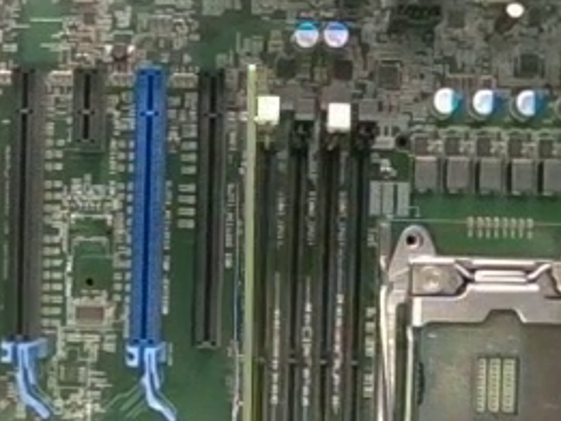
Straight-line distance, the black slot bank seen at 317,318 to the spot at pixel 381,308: 0.021 m.
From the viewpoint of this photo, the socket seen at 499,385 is 0.281 m away.
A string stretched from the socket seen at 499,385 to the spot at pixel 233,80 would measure 0.134 m.
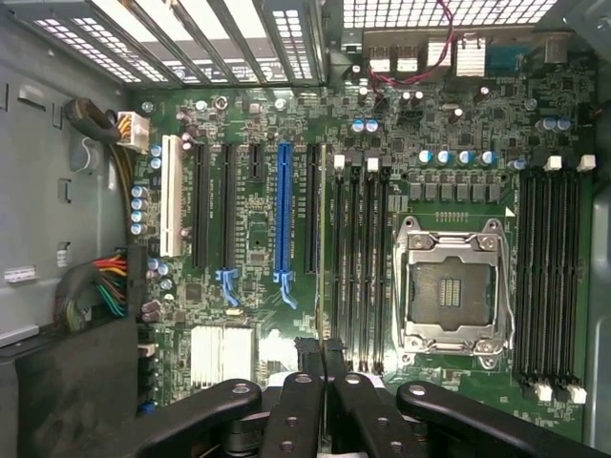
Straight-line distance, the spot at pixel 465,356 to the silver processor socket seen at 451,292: 0.046 m.
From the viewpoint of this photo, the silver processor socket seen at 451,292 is 0.256 m away.
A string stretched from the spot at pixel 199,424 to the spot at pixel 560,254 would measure 0.256 m.
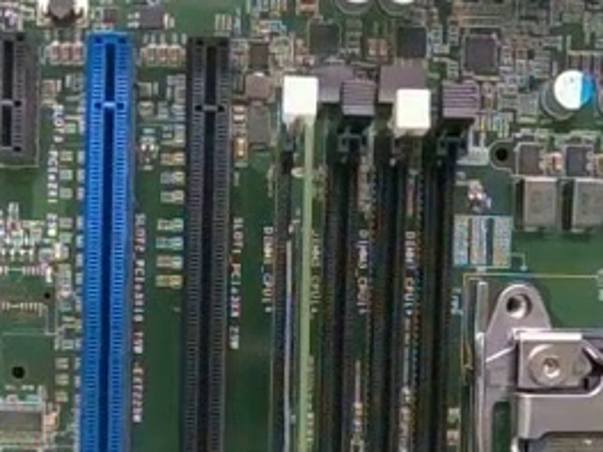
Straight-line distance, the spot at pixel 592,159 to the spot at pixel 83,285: 0.112 m.
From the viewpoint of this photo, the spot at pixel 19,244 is 0.191 m away.
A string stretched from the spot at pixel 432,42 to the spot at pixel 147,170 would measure 0.067 m.
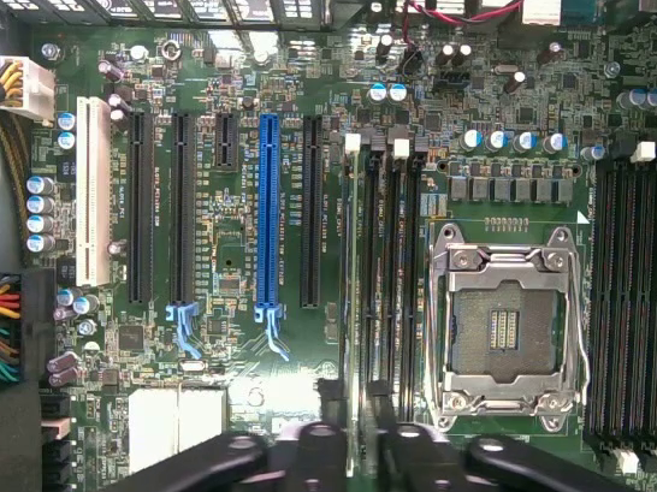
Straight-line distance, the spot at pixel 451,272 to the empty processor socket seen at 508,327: 0.041 m.
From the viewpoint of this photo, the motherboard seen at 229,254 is 0.231 m away.
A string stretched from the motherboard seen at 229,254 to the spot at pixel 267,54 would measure 0.098 m.
